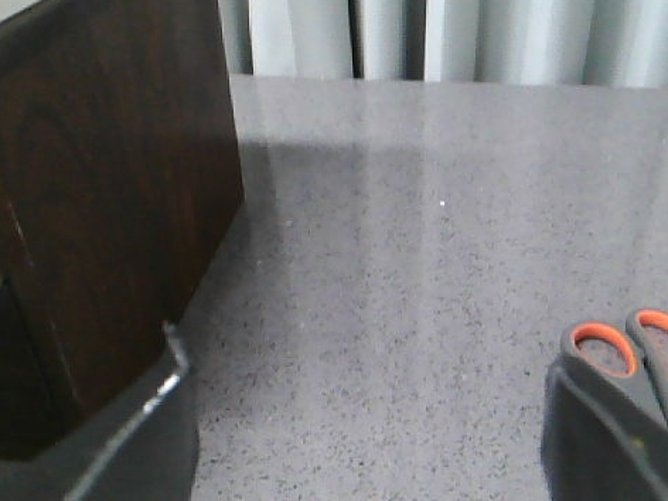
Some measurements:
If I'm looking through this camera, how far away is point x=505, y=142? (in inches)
23.8
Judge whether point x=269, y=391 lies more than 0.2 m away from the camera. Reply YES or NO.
YES.
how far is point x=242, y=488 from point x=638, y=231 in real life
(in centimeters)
32.5
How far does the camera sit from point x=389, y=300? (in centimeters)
44.3
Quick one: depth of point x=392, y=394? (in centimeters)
38.2
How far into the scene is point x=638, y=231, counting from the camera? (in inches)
19.2
